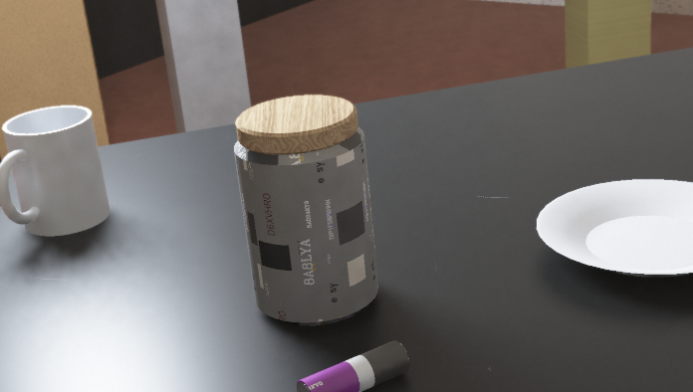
d_depth(the mug near (53, 171), the jar near (307, 209)) (cm): 20.4
d_depth(the plate near (646, 227), the battery near (354, 374)) (cm): 18.0
d_depth(the surface at (471, 255), the surface at (273, 207)) (cm): 11.5
depth of the surface at (33, 112) (cm): 96.8
distance from camera to the surface at (350, 142) (cm): 72.2
